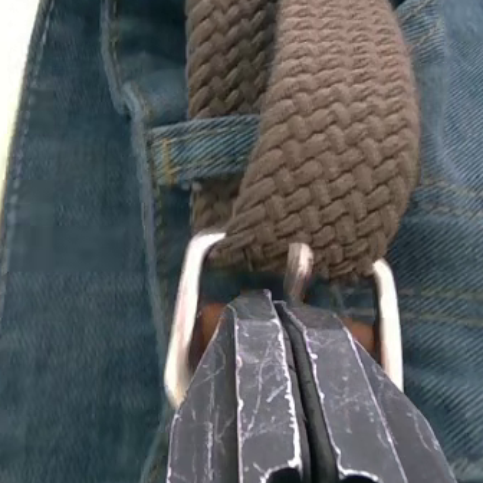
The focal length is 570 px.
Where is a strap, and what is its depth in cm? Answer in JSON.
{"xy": [292, 32], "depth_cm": 10.7}
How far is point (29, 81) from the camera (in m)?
0.14
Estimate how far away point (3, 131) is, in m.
0.15
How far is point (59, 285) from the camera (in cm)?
13.0
